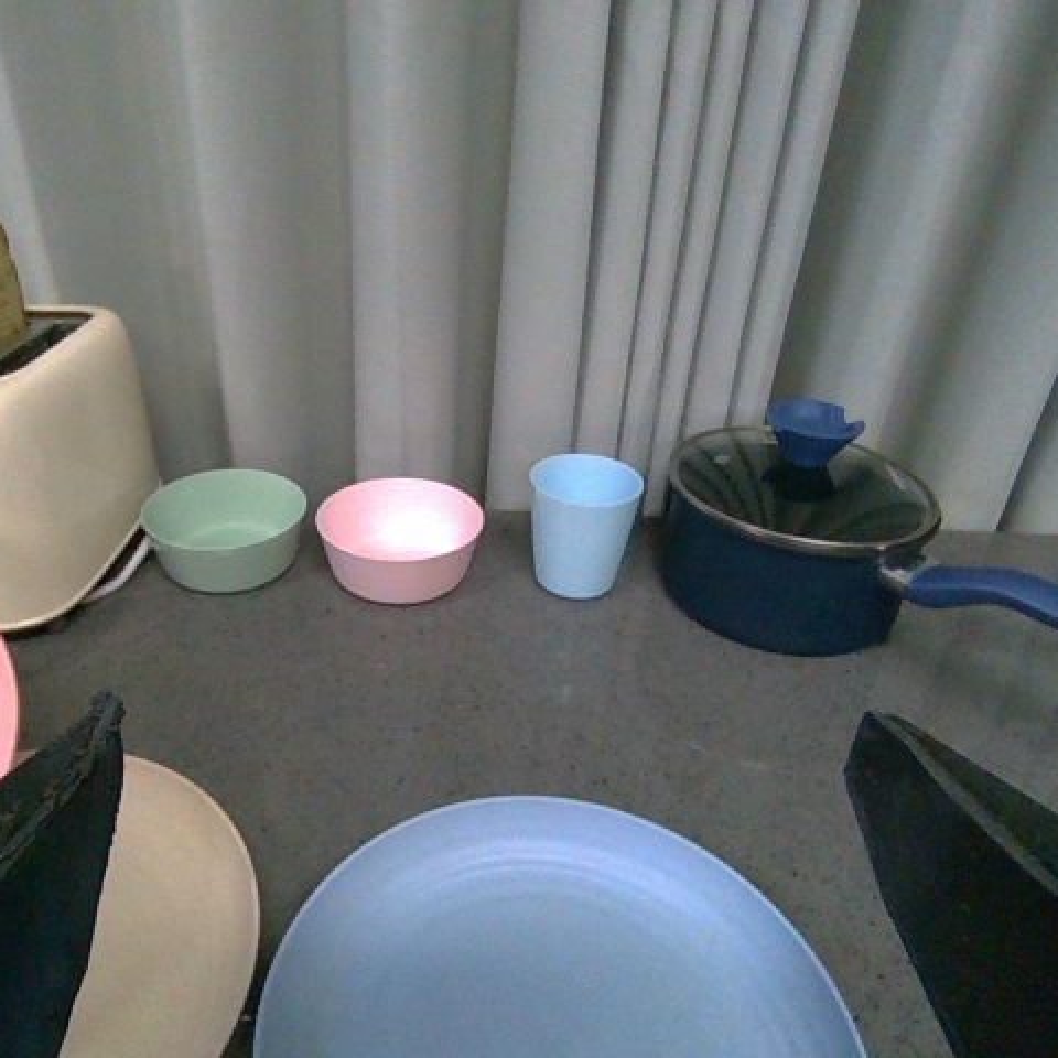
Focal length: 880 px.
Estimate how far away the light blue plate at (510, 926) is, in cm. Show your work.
True size ≈ 20.9 cm
Edge pixels: (292, 926), (792, 926)
Size in the image = 792 - 292 = 500 px
Distance = focal length · true size / size in the image = 880 · 20.9 / 500 = 36.8 cm
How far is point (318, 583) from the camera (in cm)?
63.6
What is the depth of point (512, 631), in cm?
58.9
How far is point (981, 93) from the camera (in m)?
0.55
